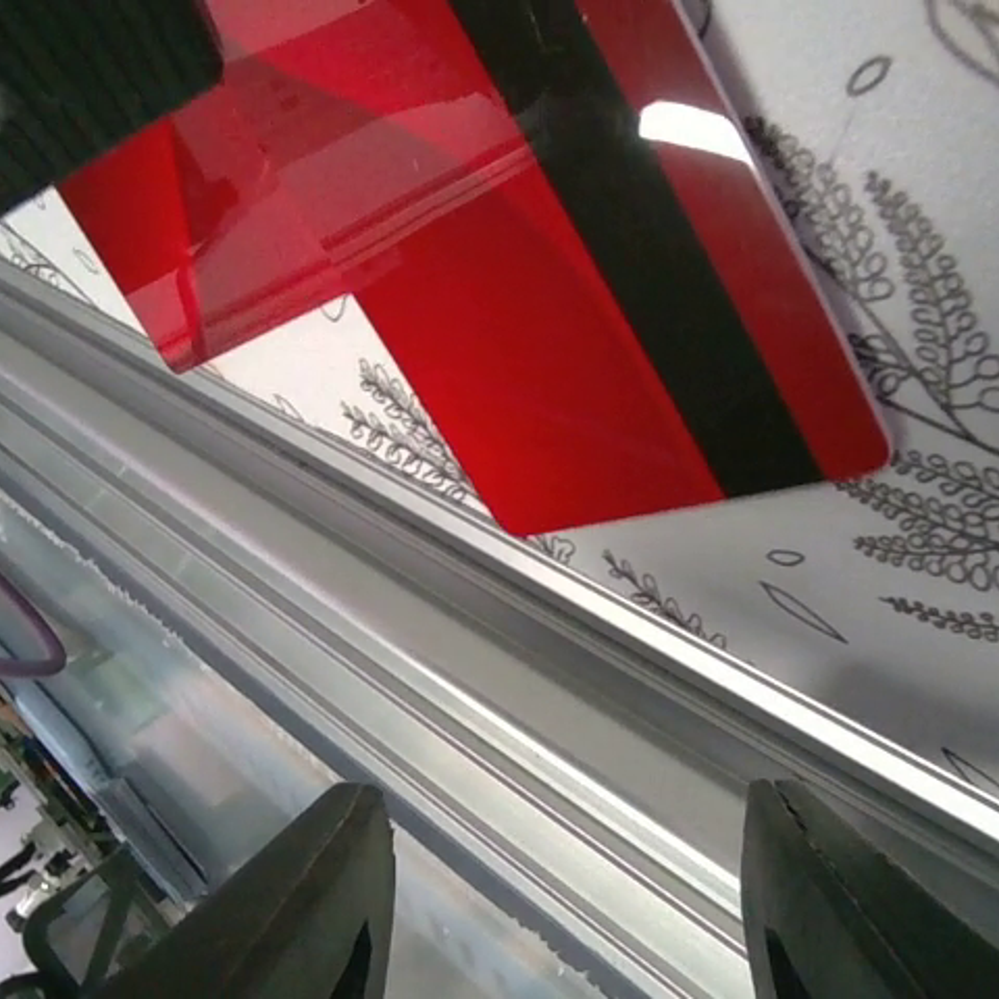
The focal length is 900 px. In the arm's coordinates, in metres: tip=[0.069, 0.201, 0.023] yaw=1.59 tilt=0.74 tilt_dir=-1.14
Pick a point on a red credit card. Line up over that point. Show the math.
Red credit card: pixel (469, 161)
Where the gripper would land: (680, 714)
Error right in the image ≈ -0.025 m
Error up in the image ≈ 0.059 m
Image right, in the arm's axes = (cos(yaw), sin(yaw)) = (cos(1.59), sin(1.59)) = (-0.019, 1.000)
Image up, in the arm's axes = (-sin(yaw), cos(yaw)) = (-1.000, -0.019)
Move = error right × image right + error up × image up = -0.025 × (-0.019, 1.000) + 0.059 × (-1.000, -0.019) = (-0.059, -0.026) m
New position = tip + move = (0.069, 0.201) + (-0.059, -0.026) = (0.010, 0.175) m
Distance to move = √((-0.059)² + (-0.026)²) = 0.064 m
Already lined up (within 0.02 m)? 0.064 ≥ 0.02, so no
